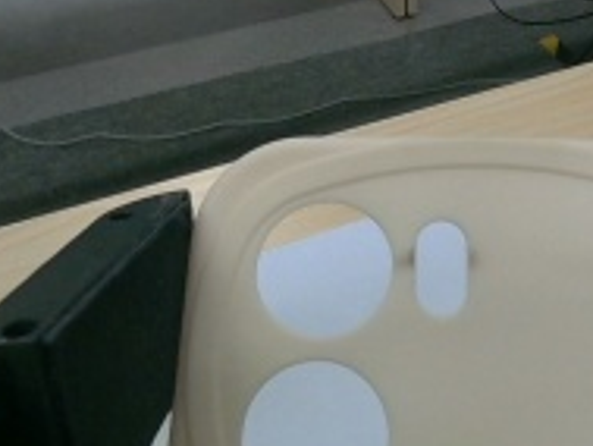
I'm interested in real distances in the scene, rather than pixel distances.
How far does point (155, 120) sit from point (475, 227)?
154.8 centimetres

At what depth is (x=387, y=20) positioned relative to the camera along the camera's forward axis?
174.8 centimetres

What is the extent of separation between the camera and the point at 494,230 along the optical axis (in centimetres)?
8.8

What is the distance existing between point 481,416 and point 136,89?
1.67 metres

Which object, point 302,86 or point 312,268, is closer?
point 312,268

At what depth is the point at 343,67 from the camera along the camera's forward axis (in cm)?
162.5

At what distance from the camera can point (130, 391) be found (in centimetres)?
8.1

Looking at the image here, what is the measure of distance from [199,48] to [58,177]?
1.639 ft

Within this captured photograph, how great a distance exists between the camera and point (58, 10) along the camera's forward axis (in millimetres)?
2002

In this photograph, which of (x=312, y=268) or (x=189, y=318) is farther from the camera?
(x=312, y=268)

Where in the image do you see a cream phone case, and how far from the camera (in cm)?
(469, 353), 8.7 cm

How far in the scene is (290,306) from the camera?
1.122 ft

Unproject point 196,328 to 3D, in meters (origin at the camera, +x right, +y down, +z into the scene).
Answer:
(-0.013, 0.014, 0.094)

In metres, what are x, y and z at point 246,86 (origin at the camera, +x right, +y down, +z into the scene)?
(-0.113, -0.322, 1.631)

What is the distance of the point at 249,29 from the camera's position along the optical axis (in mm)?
1801

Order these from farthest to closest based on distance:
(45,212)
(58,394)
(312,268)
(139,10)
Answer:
(139,10), (45,212), (312,268), (58,394)

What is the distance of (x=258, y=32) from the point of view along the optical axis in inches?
70.36

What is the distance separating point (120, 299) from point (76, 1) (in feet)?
6.97
